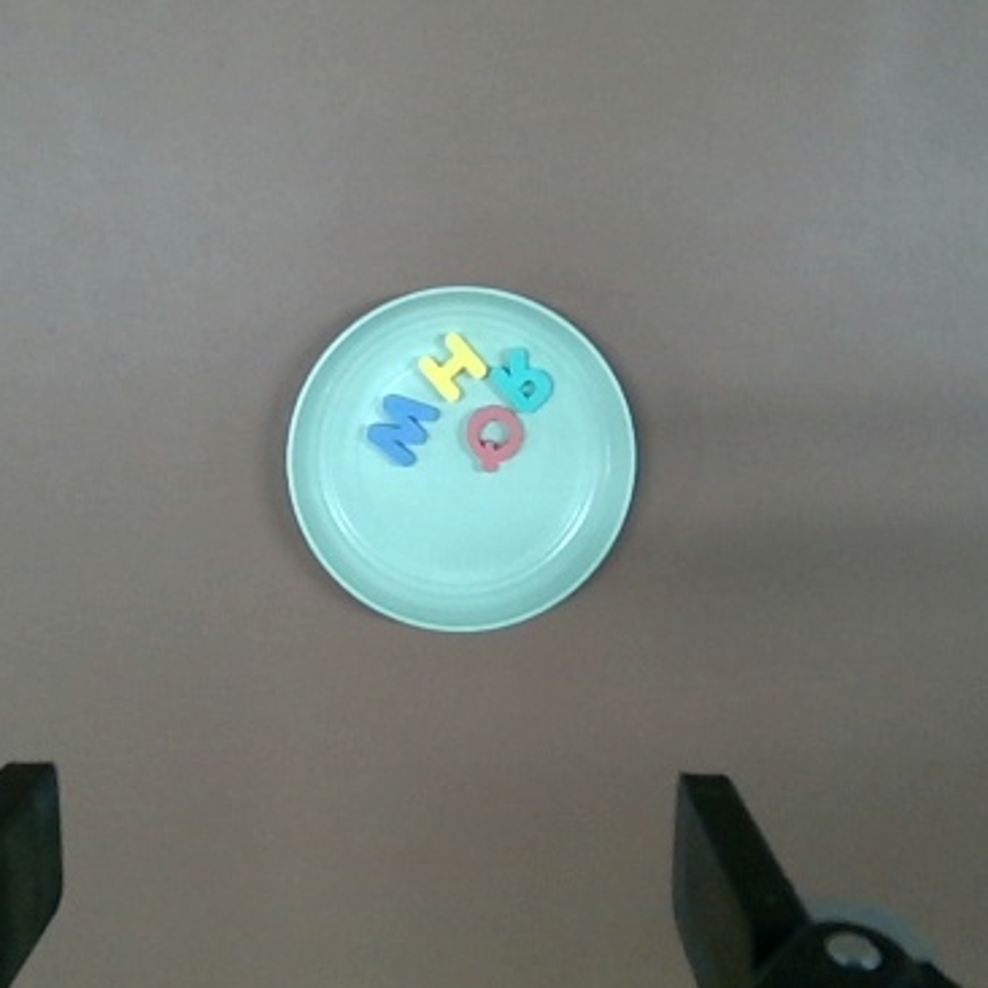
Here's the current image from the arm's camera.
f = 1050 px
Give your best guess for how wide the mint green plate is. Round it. 20 centimeters.
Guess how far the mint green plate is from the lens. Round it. 62 centimeters.
